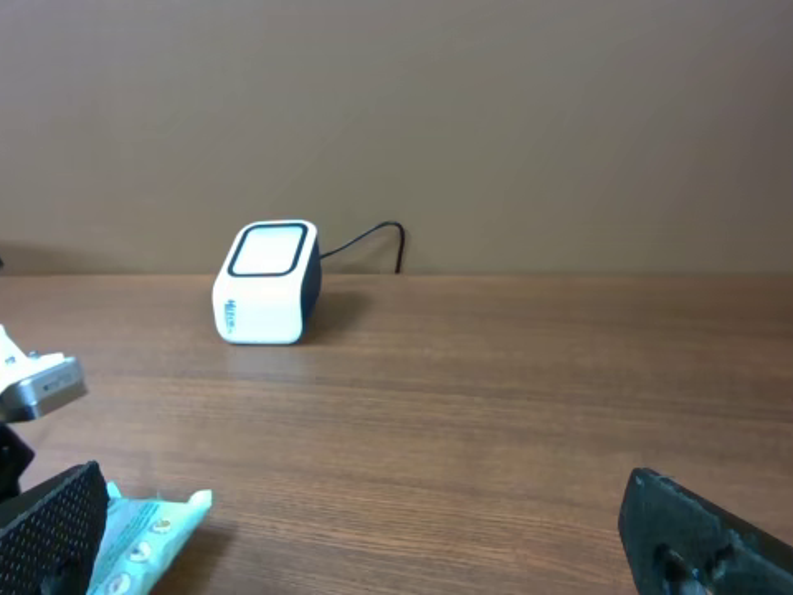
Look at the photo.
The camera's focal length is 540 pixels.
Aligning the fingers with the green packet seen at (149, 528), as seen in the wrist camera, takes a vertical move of 16 cm down.
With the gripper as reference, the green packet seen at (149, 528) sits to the left.
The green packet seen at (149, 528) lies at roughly 29 cm from the camera.
